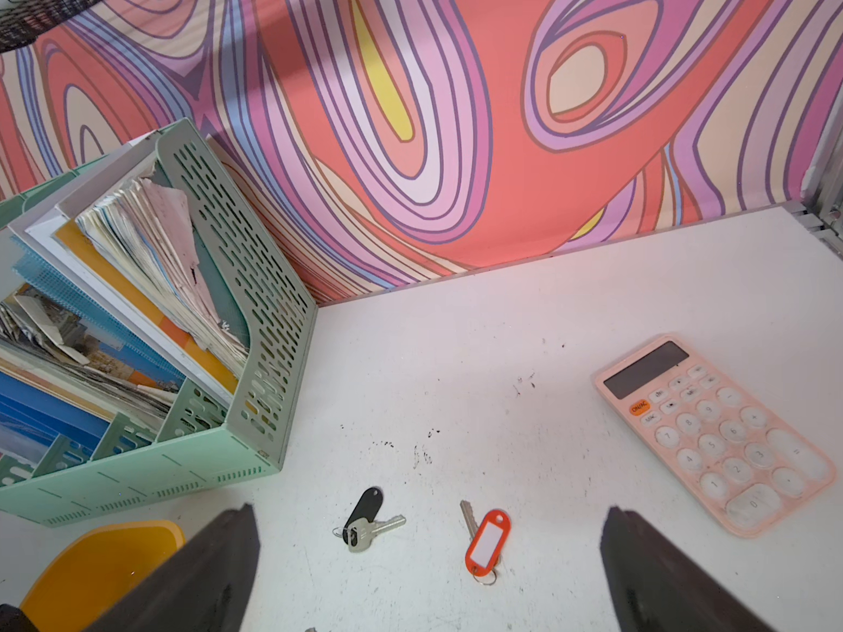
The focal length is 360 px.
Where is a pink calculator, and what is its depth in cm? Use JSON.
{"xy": [751, 468], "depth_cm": 26.3}
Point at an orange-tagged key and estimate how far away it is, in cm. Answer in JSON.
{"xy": [494, 530], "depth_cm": 29.6}
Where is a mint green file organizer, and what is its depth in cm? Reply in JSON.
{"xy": [216, 446], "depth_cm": 36.2}
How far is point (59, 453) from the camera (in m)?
0.418
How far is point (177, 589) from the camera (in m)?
0.068
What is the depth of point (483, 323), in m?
0.452
